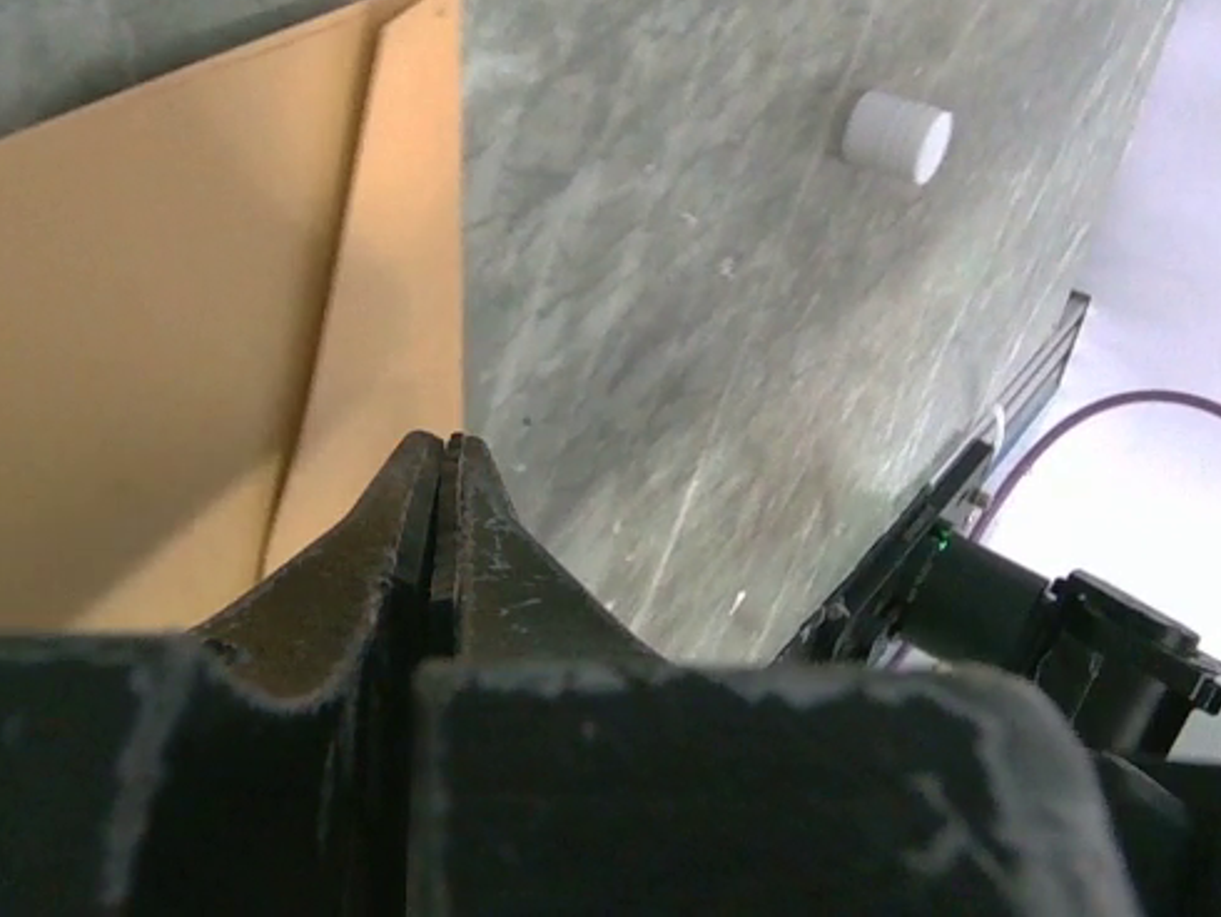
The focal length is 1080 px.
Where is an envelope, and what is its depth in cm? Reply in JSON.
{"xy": [21, 394], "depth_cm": 11.9}
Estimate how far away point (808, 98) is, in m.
0.253
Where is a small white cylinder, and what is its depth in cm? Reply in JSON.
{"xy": [900, 130], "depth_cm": 27.0}
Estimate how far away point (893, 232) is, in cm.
34.2
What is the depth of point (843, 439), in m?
0.393
